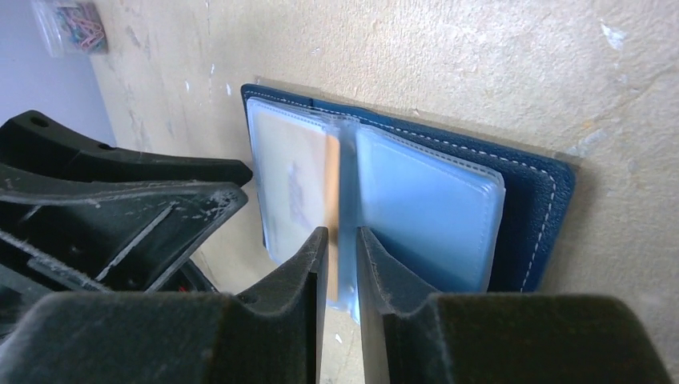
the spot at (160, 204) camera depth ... 0.17 m
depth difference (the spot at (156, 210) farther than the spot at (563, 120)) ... 0.08 m
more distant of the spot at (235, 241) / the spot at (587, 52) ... The spot at (235, 241)
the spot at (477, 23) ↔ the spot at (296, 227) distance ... 0.12 m
